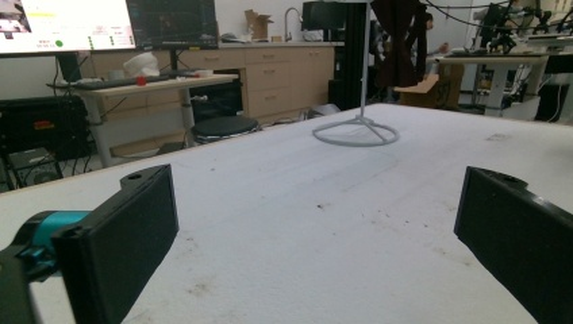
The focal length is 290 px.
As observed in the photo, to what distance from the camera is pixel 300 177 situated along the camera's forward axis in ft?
1.097

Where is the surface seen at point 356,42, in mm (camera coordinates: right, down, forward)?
(652, -1126, 2751)

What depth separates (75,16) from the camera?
4.446ft

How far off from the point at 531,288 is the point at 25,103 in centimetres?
280.1

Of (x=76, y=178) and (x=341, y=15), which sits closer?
(x=76, y=178)

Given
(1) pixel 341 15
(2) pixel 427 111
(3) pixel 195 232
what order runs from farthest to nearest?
(1) pixel 341 15 > (2) pixel 427 111 > (3) pixel 195 232

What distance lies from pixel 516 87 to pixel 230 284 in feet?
10.170

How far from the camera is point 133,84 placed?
1.394m

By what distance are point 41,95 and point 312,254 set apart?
9.735ft

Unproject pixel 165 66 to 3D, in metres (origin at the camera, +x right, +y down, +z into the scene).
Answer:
(-0.824, -0.649, 1.987)

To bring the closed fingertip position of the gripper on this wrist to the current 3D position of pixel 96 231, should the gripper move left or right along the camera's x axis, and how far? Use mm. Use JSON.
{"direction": "left", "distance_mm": 47}

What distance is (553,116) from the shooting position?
2.804 m

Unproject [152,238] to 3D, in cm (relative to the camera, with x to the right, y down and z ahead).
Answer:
(-3.6, 2.0, 7.7)

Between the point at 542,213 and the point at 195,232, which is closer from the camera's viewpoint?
the point at 542,213

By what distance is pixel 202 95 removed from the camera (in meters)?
2.527

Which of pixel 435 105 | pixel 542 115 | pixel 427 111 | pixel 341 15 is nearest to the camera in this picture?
pixel 427 111

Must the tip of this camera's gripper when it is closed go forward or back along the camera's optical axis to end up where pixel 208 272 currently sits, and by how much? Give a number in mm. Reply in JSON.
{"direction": "forward", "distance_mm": 82}

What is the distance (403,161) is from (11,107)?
8.864 feet

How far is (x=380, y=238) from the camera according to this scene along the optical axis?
0.223 metres

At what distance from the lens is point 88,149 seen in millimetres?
2261

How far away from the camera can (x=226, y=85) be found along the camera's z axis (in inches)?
109.98

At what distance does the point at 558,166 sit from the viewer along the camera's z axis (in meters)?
0.341

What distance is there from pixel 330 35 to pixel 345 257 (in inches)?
141.03

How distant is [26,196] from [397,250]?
37.2 centimetres

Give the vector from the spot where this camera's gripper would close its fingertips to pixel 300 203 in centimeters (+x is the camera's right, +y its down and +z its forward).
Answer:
(0.4, 3.2, 16.6)

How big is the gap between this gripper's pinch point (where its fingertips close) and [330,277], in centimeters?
10.1

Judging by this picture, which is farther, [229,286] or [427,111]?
[427,111]
